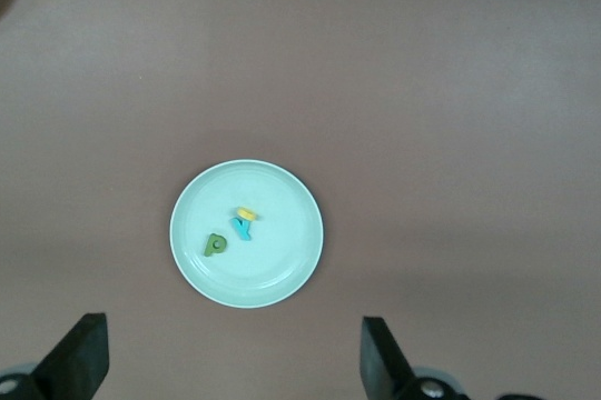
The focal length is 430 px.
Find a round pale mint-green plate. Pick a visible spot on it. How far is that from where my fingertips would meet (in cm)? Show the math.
Where the fingertips would meet: at (238, 326), depth: about 16.4 cm
Round pale mint-green plate: at (259, 270), depth: about 58.3 cm
Forward = object depth - fingertip depth = 58.3 - 16.4 = 41.9 cm
Right of the fingertips: about 0.2 cm
Down from the fingertips: about 7.7 cm
Total distance = sqrt(forward^2 + right^2 + down^2) = sqrt(41.9^2 + 0.2^2 + 7.7^2) = 42.6 cm
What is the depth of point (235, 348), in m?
0.603
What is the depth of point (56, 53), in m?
0.555
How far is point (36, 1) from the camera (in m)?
0.546
